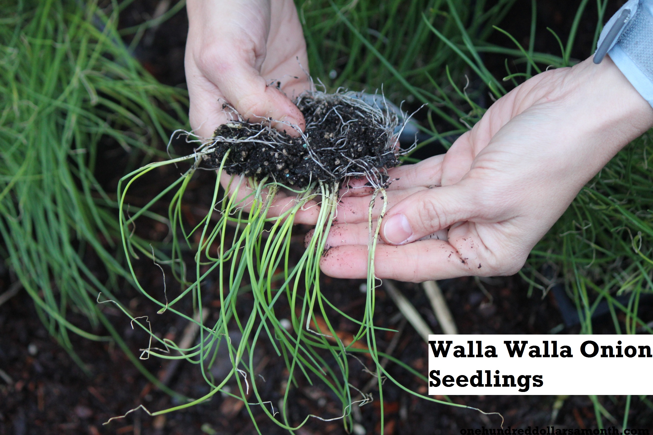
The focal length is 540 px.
1. What's the minimum gripper opening that fits around the bundle of seedlings at (x=267, y=252)? [millimeters]
I'd put it at 142 mm.
2. Measure the clump of soil for me, longest side. [millimeters]
Around 105 mm long.
3. Compute the depth of the bundle of seedlings at (x=267, y=252) in camera coordinates. [millimeters]
Approximately 278 mm.
4. Tell me how far into the scene the clump of soil sits, measured from the camera. [millimeters]
About 293 mm from the camera.
5. distance the clump of soil at (x=316, y=148) and the bundle of seedlings at (x=267, y=252)
[millimeters]
Approximately 63 mm.
